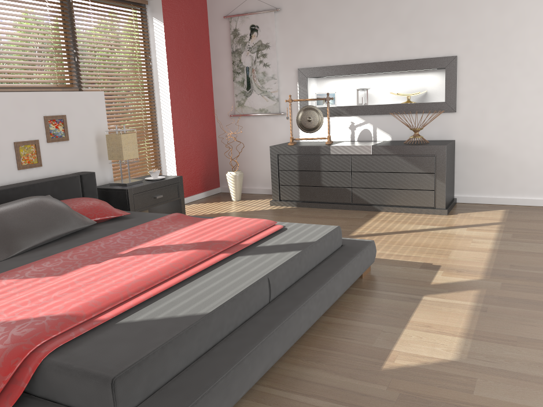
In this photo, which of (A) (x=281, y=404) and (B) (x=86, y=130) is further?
(B) (x=86, y=130)

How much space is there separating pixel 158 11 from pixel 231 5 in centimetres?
89

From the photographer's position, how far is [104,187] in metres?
4.19

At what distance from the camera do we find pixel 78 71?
450cm

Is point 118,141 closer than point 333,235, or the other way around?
point 333,235

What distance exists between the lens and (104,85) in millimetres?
4743

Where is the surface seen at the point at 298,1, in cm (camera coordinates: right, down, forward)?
(28, -208, 527)

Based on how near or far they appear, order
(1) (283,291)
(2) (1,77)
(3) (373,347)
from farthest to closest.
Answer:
(2) (1,77) > (1) (283,291) > (3) (373,347)

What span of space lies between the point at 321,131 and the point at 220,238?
120 inches

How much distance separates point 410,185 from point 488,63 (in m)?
1.30

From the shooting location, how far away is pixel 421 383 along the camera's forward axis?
74.3 inches

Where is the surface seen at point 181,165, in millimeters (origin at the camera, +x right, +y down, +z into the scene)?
(-967, -412, 5502)

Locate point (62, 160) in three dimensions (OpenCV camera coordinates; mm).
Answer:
(-1636, -337, 4019)

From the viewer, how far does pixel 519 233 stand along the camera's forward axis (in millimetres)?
3759

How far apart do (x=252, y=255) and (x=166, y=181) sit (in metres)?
2.16

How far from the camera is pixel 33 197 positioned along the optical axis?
3108 mm

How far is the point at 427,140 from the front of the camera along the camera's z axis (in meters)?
4.95

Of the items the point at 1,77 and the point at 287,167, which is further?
the point at 287,167

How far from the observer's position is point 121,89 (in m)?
4.92

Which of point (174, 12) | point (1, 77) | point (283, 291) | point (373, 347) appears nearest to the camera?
point (373, 347)

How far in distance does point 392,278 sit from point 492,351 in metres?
0.93

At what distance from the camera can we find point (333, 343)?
7.33ft

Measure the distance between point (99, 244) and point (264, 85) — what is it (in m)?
3.37
